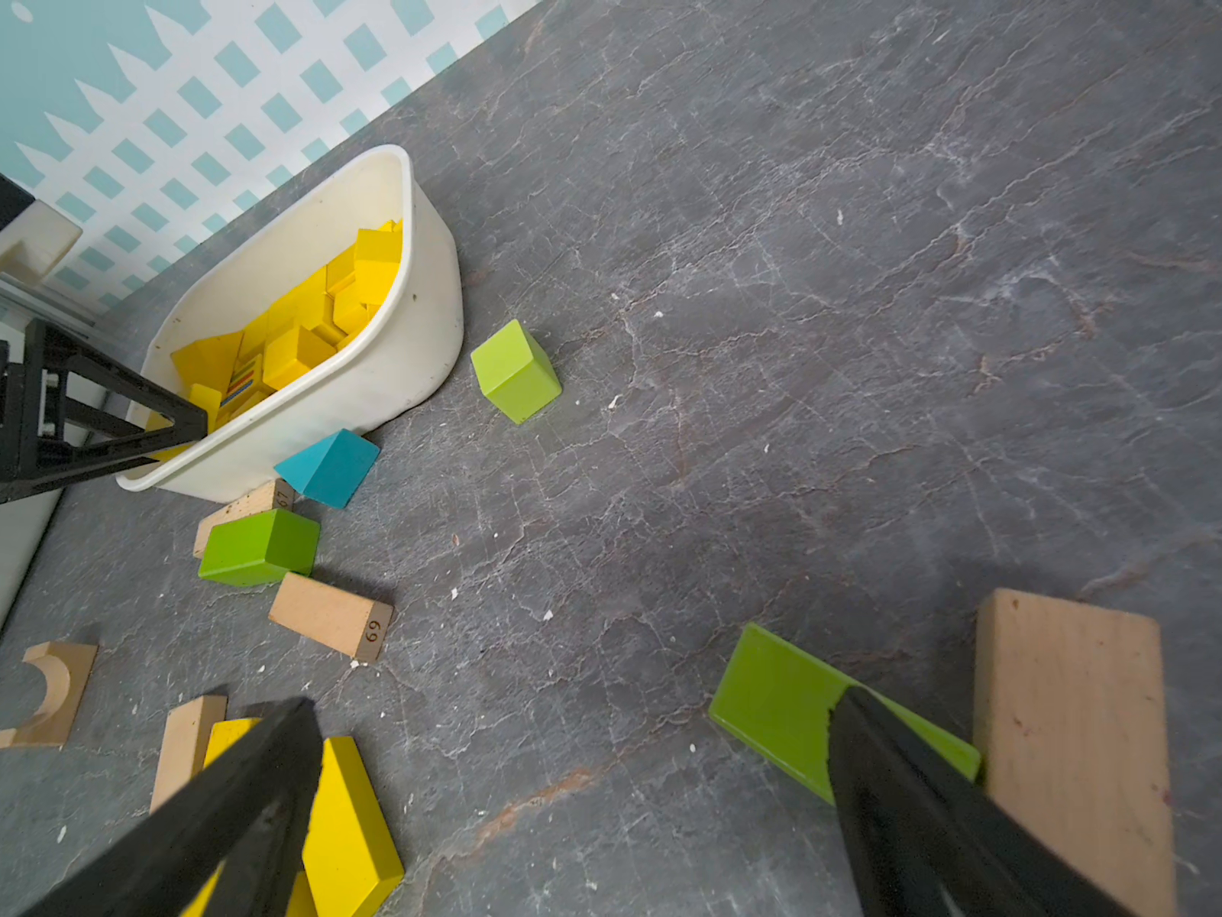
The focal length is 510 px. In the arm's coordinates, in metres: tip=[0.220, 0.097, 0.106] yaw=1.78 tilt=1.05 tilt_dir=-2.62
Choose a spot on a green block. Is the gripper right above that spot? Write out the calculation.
Green block: pixel (515, 374)
Going straight down, the gripper lands at: (709, 746)
Gap right in the picture ≈ -0.064 m
Gap up in the picture ≈ 0.142 m
Picture right, in the arm's axes = (cos(yaw), sin(yaw)) = (cos(1.78), sin(1.78)) = (-0.208, 0.978)
Picture up, in the arm's axes = (-sin(yaw), cos(yaw)) = (-0.978, -0.208)
Move = gap right × picture right + gap up × picture up = -0.064 × (-0.208, 0.978) + 0.142 × (-0.978, -0.208) = (-0.126, -0.092) m
Target = tip + move = (0.220, 0.097) + (-0.126, -0.092) = (0.094, 0.005) m
Distance to move = √((-0.126)² + (-0.092)²) = 0.156 m
Lined up (within 0.02 m)? 0.156 ≥ 0.02, so no
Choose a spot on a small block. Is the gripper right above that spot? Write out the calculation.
Small block: pixel (347, 622)
Going straight down, the gripper lands at: (709, 746)
Gap right in the picture ≈ -0.165 m
Gap up in the picture ≈ 0.048 m
Picture right, in the arm's axes = (cos(yaw), sin(yaw)) = (cos(1.78), sin(1.78)) = (-0.208, 0.978)
Picture up, in the arm's axes = (-sin(yaw), cos(yaw)) = (-0.978, -0.208)
Move = gap right × picture right + gap up × picture up = -0.165 × (-0.208, 0.978) + 0.048 × (-0.978, -0.208) = (-0.013, -0.171) m
Target = tip + move = (0.220, 0.097) + (-0.013, -0.171) = (0.207, -0.074) m
Distance to move = √((-0.013)² + (-0.171)²) = 0.171 m
Lined up (within 0.02 m)? 0.171 ≥ 0.02, so no
